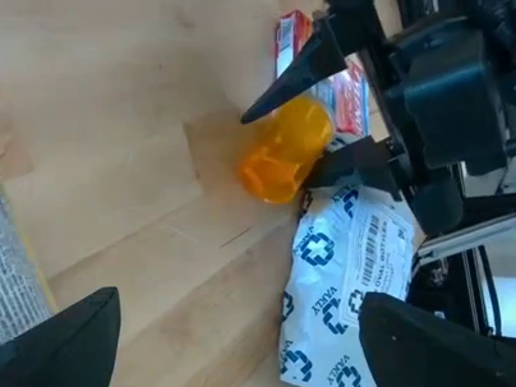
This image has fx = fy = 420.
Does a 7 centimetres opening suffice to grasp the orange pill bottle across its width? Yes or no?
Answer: yes
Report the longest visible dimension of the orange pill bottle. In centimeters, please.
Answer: I make the orange pill bottle about 8.5 centimetres.
